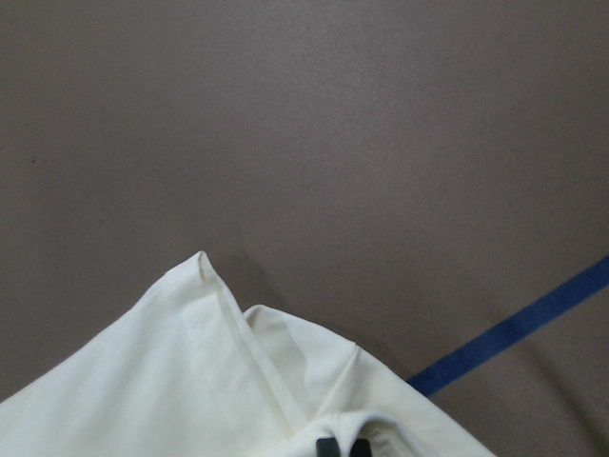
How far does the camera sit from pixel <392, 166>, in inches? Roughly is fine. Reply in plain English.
Pixel <392, 166> lies at roughly 8 in from the camera.
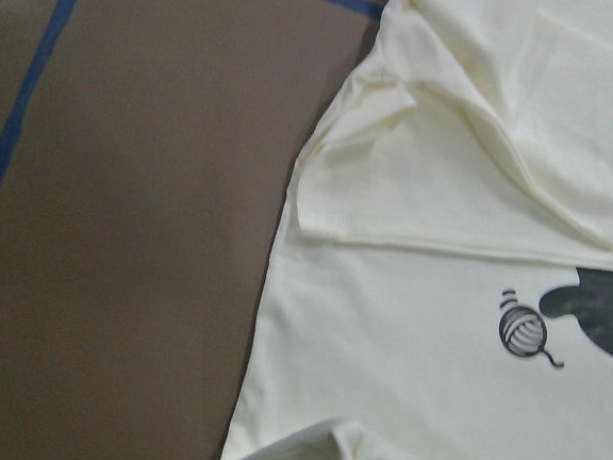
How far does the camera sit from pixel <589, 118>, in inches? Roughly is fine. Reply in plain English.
Pixel <589, 118> lies at roughly 13 in from the camera.
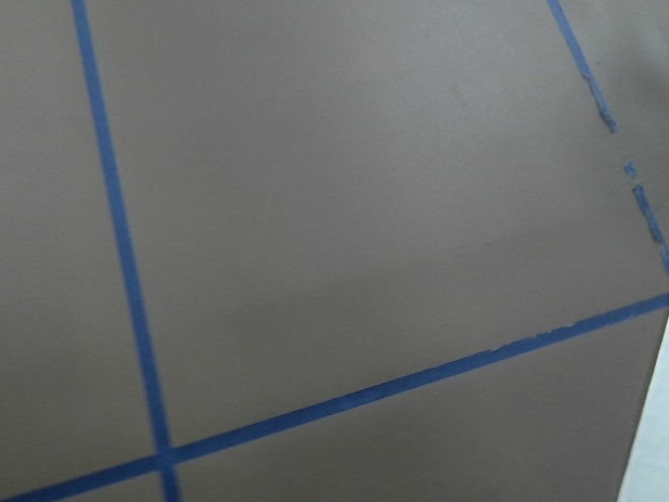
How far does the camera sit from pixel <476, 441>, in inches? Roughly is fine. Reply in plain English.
Pixel <476, 441> lies at roughly 14 in from the camera.
